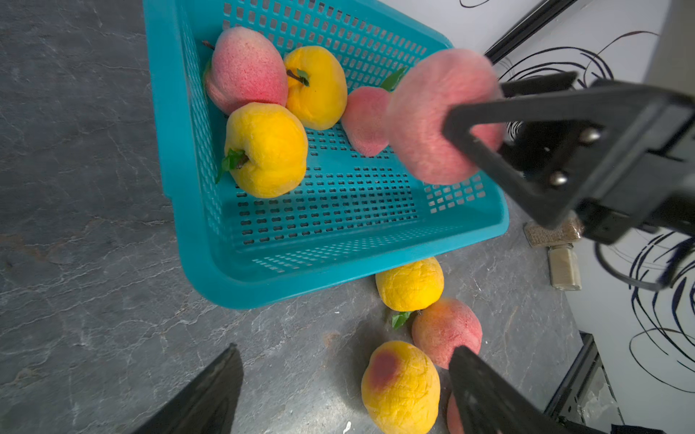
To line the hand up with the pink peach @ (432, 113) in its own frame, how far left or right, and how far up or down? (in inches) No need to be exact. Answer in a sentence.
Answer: Aligning the claw with the pink peach @ (432, 113) in gripper coordinates takes 2 inches right and 3 inches up.
